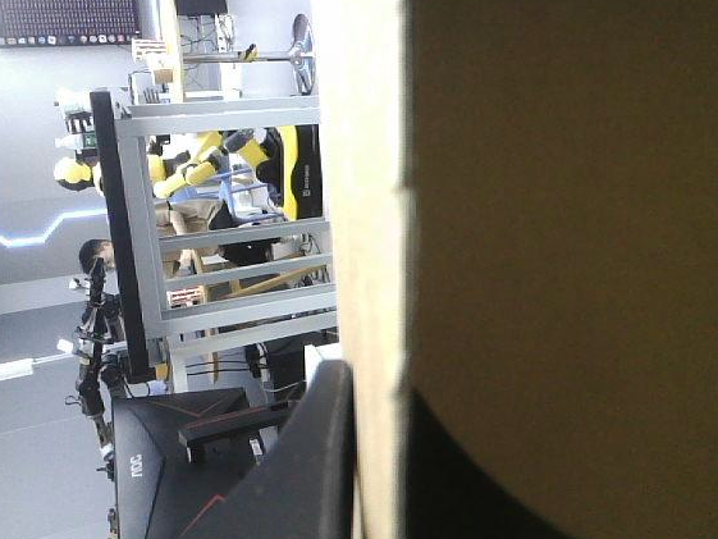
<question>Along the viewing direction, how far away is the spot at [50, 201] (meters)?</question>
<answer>4.53</answer>
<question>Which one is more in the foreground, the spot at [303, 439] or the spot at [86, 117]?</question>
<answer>spot at [303, 439]</answer>
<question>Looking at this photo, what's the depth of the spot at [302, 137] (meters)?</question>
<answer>2.86</answer>
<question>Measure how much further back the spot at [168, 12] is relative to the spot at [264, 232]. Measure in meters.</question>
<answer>0.49</answer>
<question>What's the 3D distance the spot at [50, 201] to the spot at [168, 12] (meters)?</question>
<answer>2.20</answer>
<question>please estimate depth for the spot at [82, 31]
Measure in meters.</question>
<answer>4.38</answer>
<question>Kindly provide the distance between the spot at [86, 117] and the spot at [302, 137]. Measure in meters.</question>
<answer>0.97</answer>
